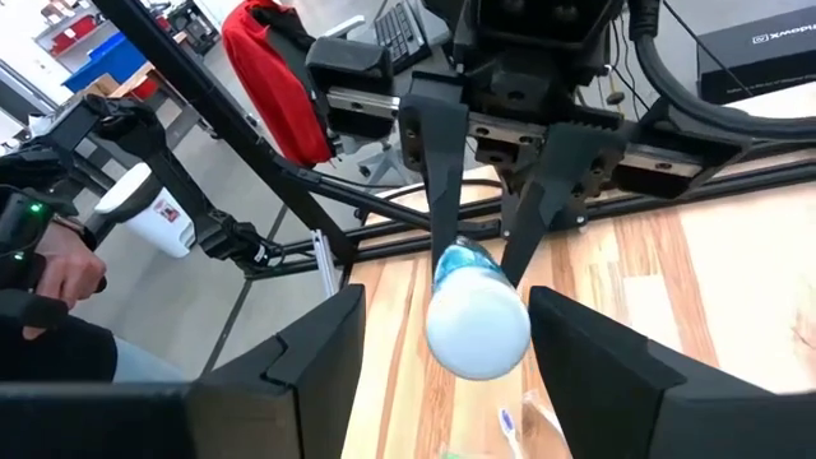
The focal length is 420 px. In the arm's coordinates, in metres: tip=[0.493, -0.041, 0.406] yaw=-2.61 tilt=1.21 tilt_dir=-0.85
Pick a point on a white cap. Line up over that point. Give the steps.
White cap: at (477, 325)
Going straight down, the gripper lands at: (448, 302)
Error right in the picture ≈ 0.011 m
Error up in the picture ≈ -0.018 m
Picture right, in the arm's axes = (cos(yaw), sin(yaw)) = (cos(-2.61), sin(-2.61)) = (-0.862, -0.507)
Picture up, in the arm's axes = (-sin(yaw), cos(yaw)) = (0.507, -0.862)
Move = error right × picture right + error up × picture up = 0.011 × (-0.862, -0.507) + (-0.018) × (0.507, -0.862) = (-0.019, 0.010) m
New position = tip + move = (0.493, -0.041) + (-0.019, 0.010) = (0.474, -0.031) m
Length of the move = √((-0.019)² + 0.010²) = 0.021 m
Lined up to begin with (within 0.02 m)? 0.021 ≥ 0.02, so no
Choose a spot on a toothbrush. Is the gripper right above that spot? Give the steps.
Toothbrush: at (505, 420)
Going straight down, the gripper lands at: (448, 302)
Error right in the picture ≈ -0.084 m (measured parallel to the ground, though from here the point appears right of the landing spot)
Error up in the picture ≈ 0.132 m (measured parallel to the ground, though from here the point appears below the landing spot)
Picture right, in the arm's axes = (cos(yaw), sin(yaw)) = (cos(-2.61), sin(-2.61)) = (-0.862, -0.507)
Picture up, in the arm's axes = (-sin(yaw), cos(yaw)) = (0.507, -0.862)
Move = error right × picture right + error up × picture up = -0.084 × (-0.862, -0.507) + 0.132 × (0.507, -0.862) = (0.139, -0.071) m
New position = tip + move = (0.493, -0.041) + (0.139, -0.071) = (0.632, -0.112) m
Length of the move = √(0.139² + (-0.071)²) = 0.156 m
Lined up (within 0.02 m)? 0.156 ≥ 0.02, so no
